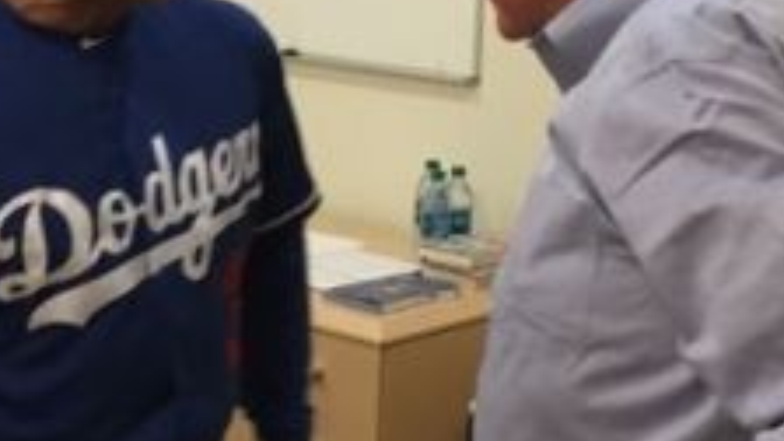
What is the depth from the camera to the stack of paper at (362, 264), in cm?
361.1
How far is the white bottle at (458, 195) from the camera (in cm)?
374.6
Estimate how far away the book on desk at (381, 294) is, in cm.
341.4
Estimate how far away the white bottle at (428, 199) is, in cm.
373.8
